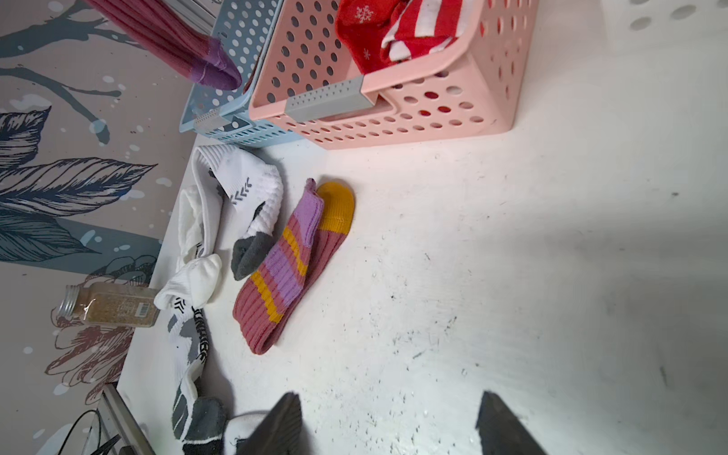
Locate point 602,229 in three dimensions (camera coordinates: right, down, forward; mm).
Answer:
(122, 1, 146)

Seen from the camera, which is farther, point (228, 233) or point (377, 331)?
point (228, 233)

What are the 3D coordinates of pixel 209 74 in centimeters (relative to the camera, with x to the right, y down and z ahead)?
(-14.5, -13.5, 30.2)

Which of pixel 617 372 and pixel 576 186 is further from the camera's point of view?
pixel 576 186

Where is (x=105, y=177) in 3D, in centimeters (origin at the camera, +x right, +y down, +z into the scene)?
(-49.0, -8.7, 61.9)

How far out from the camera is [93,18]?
60.7 centimetres

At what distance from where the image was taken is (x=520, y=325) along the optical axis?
159mm

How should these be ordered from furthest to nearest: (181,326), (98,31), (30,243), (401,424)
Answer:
(98,31)
(30,243)
(181,326)
(401,424)

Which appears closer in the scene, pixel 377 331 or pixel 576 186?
pixel 576 186

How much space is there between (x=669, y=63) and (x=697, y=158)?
0.05 meters

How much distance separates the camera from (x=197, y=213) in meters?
0.47

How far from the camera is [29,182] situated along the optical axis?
21.73 inches

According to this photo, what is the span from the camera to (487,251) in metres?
0.18

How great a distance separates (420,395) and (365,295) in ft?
0.26

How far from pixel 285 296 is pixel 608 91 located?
27.0 cm

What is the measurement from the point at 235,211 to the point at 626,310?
434 millimetres

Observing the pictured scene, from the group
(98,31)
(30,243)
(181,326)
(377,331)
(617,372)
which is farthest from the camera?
(98,31)

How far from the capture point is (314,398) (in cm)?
24.6

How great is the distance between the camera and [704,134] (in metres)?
0.13

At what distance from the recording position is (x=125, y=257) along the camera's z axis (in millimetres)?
638

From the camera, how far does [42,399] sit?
1.840ft

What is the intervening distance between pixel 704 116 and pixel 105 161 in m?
0.81

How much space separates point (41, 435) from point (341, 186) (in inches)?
27.87
